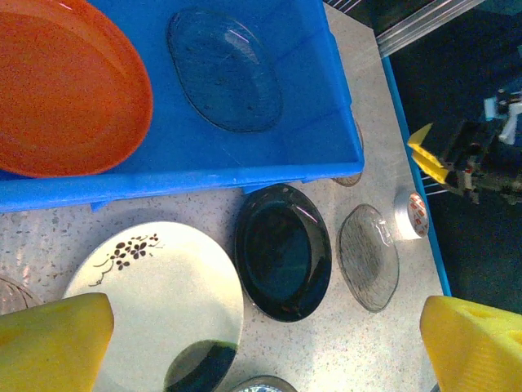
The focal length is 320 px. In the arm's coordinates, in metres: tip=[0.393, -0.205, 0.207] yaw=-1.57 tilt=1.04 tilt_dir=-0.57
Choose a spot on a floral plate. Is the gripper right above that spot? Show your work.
Floral plate: pixel (155, 293)
Spot straight below the gripper: (88, 308)
Error right in the image: about 0.049 m
Error up in the image: about 0.013 m
Image right, in the arm's axes = (cos(yaw), sin(yaw)) = (cos(-1.57), sin(-1.57)) = (0.001, -1.000)
Image up, in the arm's axes = (-sin(yaw), cos(yaw)) = (1.000, 0.001)
Move = error right * image right + error up * image up = 0.049 * (0.001, -1.000) + 0.013 * (1.000, 0.001) = (0.013, -0.049) m
New position = tip + move = (0.393, -0.205) + (0.013, -0.049) = (0.406, -0.254) m
Distance to move = sqrt(0.013^2 + (-0.049)^2) = 0.051 m
Lined up (within 0.02 m)? 0.051 >= 0.02, so no
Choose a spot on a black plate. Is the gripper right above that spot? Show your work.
Black plate: pixel (283, 251)
Spot straight below the gripper: (88, 308)
Error right in the image: about 0.192 m
Error up in the image: about 0.063 m
Image right, in the arm's axes = (cos(yaw), sin(yaw)) = (cos(-1.57), sin(-1.57)) = (0.001, -1.000)
Image up, in the arm's axes = (-sin(yaw), cos(yaw)) = (1.000, 0.001)
Move = error right * image right + error up * image up = 0.192 * (0.001, -1.000) + 0.063 * (1.000, 0.001) = (0.063, -0.192) m
New position = tip + move = (0.393, -0.205) + (0.063, -0.192) = (0.456, -0.397) m
Distance to move = sqrt(0.063^2 + (-0.192)^2) = 0.202 m
Lined up (within 0.02 m)? 0.202 >= 0.02, so no
